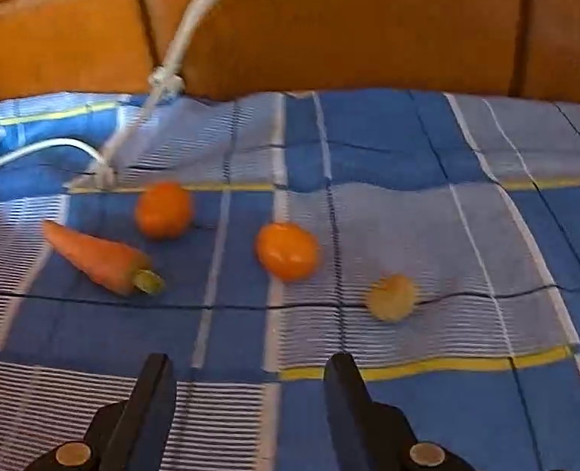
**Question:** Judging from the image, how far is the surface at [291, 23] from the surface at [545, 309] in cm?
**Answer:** The surface at [545, 309] lies at a distance from the surface at [291, 23] of about 33.8 centimeters.

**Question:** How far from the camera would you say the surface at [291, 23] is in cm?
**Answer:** The range from the camera to the surface at [291, 23] is 41.9 centimeters.

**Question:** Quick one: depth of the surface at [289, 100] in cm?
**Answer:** Measured from the camera, the surface at [289, 100] is 43.4 centimeters away.

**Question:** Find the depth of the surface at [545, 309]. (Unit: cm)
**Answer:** The depth of the surface at [545, 309] is 24.3 centimeters.

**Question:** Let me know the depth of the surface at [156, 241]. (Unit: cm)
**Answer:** In this image, the depth of the surface at [156, 241] is roughly 30.9 centimeters.

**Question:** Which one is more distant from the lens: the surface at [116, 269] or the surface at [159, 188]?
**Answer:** Between the surface at [116, 269] and the surface at [159, 188], the greater distance from the camera belongs to the surface at [159, 188].

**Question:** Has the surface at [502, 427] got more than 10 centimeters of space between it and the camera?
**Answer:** yes

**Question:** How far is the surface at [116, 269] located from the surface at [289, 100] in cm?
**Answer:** The surface at [289, 100] lies at a distance from the surface at [116, 269] of about 25.0 centimeters.

